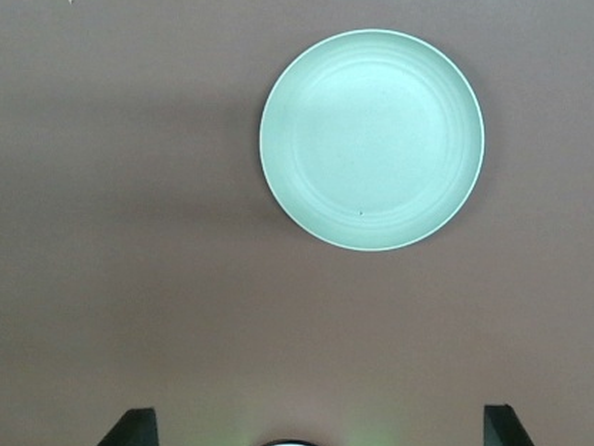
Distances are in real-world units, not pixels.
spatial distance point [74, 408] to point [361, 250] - 0.429 meters
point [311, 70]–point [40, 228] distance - 0.357 meters
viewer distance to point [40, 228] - 0.655 meters
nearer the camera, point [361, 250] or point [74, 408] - Point [361, 250]
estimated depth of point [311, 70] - 0.546 meters
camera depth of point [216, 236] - 0.630 meters
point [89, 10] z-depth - 0.564 meters
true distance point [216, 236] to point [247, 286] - 0.069 meters
